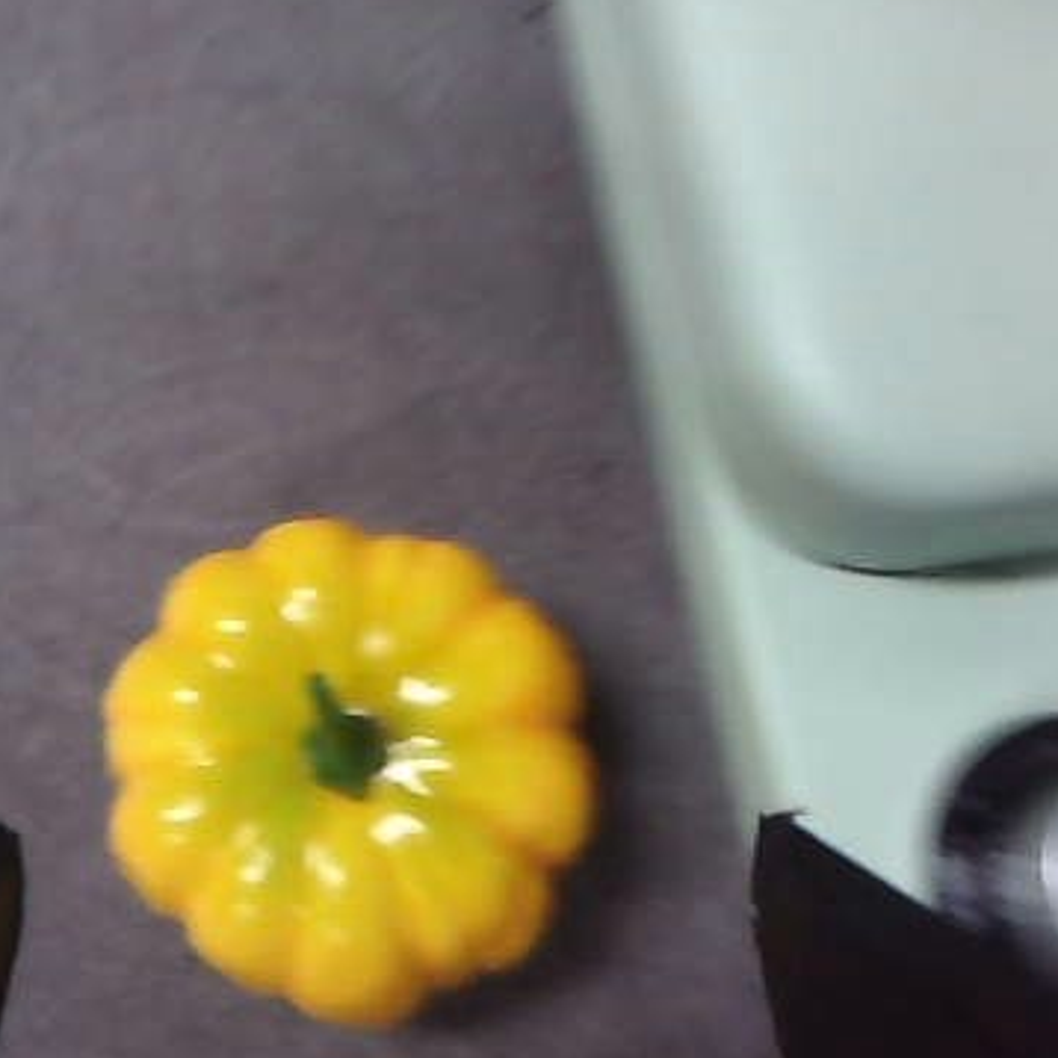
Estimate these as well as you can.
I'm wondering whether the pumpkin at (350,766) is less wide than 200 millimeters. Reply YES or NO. YES
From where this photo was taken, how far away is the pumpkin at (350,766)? 200 millimeters, roughly.
